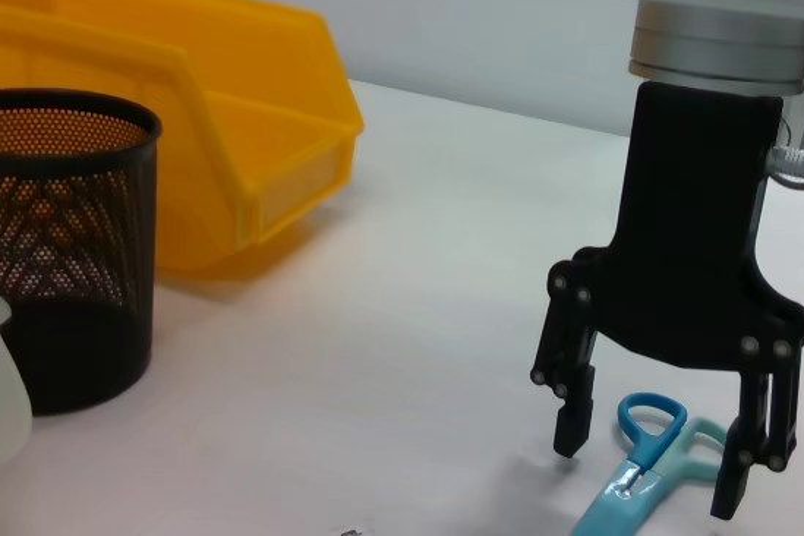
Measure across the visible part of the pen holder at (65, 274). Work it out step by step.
Physical size ~ 12.8 cm
Opposite edges: (80, 91), (80, 409)
Apparent size = 409 - 91 = 318 px
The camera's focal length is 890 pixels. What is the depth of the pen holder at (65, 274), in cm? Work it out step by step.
Distance from the camera = focal length * physical size / apparent size = 890 * 12.8 / 318 = 35.8 cm
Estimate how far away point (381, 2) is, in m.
0.87
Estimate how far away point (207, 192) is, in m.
0.42
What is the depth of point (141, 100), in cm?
41.4
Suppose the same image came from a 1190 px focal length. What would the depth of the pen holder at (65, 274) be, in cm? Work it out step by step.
Distance from the camera = focal length * physical size / apparent size = 1190 * 12.8 / 318 = 47.9 cm
